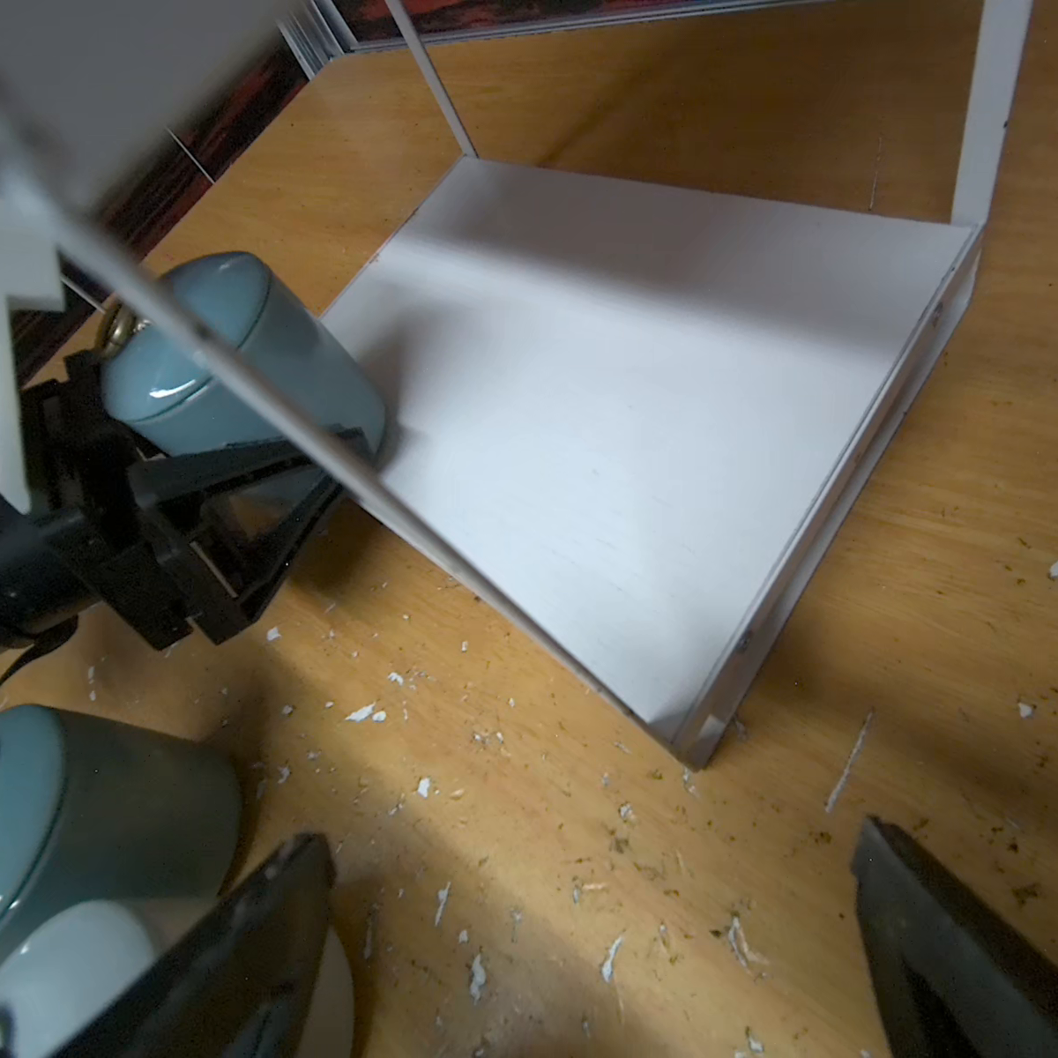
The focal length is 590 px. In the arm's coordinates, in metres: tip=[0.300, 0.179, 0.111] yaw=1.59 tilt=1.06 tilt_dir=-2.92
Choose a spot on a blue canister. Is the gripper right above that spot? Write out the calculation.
Blue canister: pixel (65, 809)
Where the gripper would land: (697, 891)
Gap right in the image ≈ -0.187 m
Gap up in the image ≈ 0.019 m
Image right, in the arm's axes = (cos(yaw), sin(yaw)) = (cos(1.59), sin(1.59)) = (-0.019, 1.000)
Image up, in the arm's axes = (-sin(yaw), cos(yaw)) = (-1.000, -0.019)
Move = gap right · image right + gap up · image up = -0.187 · (-0.019, 1.000) + 0.019 · (-1.000, -0.019) = (-0.015, -0.187) m
Target = tip + move = (0.300, 0.179) + (-0.015, -0.187) = (0.285, -0.008) m
Length of the move = √((-0.015)² + (-0.187)²) = 0.188 m
Lined up (within 0.02 m)? 0.188 ≥ 0.02, so no
